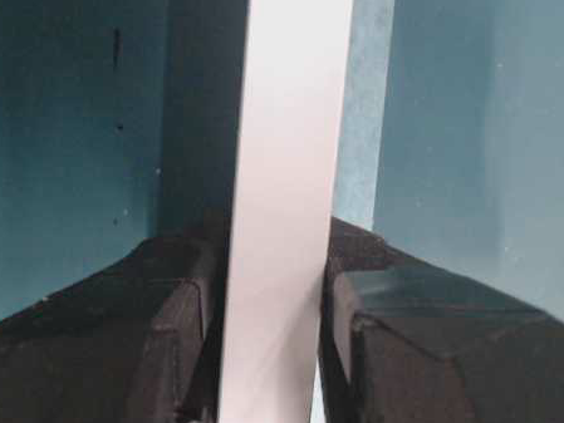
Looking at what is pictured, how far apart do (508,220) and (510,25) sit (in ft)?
0.129

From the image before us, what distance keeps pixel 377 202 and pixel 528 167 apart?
31 mm

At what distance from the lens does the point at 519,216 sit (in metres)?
0.165

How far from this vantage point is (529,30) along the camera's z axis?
0.517 ft

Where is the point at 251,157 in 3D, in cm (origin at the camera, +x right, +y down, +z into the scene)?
(-0.4, -0.7, 11.0)

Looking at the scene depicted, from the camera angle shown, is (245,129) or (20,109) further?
(20,109)

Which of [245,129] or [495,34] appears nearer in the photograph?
[245,129]

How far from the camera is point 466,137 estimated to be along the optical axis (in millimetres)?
162

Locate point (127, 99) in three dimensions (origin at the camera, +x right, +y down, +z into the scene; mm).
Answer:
(-30, -22, 154)

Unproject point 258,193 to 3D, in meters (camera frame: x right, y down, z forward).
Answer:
(-0.003, -0.002, 0.112)

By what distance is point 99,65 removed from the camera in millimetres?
152

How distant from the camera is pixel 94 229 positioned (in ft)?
0.524

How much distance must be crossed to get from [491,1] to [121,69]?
0.241 ft

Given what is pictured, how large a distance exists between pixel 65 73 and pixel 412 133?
0.069 meters

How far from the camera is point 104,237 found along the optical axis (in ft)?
0.525

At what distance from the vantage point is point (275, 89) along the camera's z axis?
0.108 metres

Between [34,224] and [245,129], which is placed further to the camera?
[34,224]

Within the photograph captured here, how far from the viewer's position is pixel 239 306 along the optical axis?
11.6 centimetres

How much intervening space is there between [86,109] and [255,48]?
0.192ft

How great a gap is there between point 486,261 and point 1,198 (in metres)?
0.099

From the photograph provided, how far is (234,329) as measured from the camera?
11.6 cm
